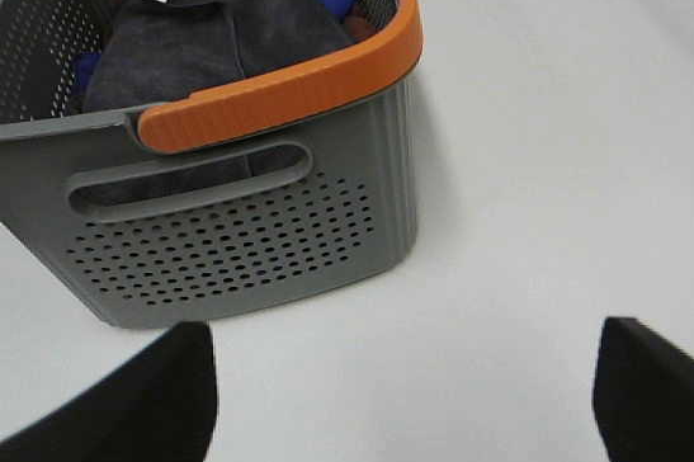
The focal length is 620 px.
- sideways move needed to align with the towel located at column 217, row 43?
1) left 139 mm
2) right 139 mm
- 1
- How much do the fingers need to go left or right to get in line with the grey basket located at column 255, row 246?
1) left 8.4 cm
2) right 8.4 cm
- 1
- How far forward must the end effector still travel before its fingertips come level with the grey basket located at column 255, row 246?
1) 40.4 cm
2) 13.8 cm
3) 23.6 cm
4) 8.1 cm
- 3
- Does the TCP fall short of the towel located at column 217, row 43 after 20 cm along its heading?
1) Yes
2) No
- 1
